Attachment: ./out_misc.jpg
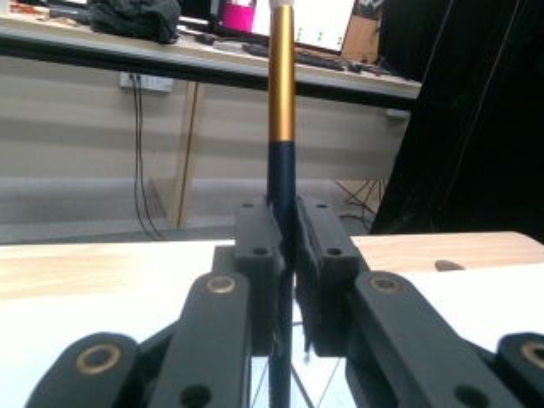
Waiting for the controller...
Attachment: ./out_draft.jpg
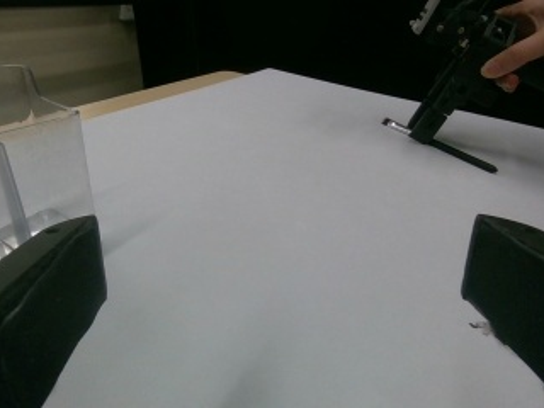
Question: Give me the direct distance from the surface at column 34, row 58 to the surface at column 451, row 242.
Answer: Approximately 1.66 metres

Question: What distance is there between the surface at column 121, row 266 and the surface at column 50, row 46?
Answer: Approximately 1.61 metres

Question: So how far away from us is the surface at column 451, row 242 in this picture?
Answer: Approximately 0.28 metres

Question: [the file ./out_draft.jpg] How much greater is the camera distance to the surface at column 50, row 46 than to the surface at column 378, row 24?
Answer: Approximately 0.32 metres

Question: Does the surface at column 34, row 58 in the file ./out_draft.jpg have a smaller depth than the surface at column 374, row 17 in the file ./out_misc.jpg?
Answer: Yes

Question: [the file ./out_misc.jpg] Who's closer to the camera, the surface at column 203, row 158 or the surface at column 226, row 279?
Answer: The surface at column 226, row 279

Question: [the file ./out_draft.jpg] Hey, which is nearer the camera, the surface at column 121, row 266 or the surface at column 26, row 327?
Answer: The surface at column 26, row 327

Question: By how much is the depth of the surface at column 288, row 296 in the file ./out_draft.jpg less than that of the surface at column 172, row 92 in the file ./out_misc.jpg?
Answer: 1.07 metres

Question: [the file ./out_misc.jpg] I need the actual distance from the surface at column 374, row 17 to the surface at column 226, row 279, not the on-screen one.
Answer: Approximately 2.45 metres

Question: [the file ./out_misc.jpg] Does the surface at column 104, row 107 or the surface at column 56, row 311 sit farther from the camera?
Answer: The surface at column 104, row 107

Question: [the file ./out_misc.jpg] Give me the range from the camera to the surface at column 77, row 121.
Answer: Approximately 1.19 metres

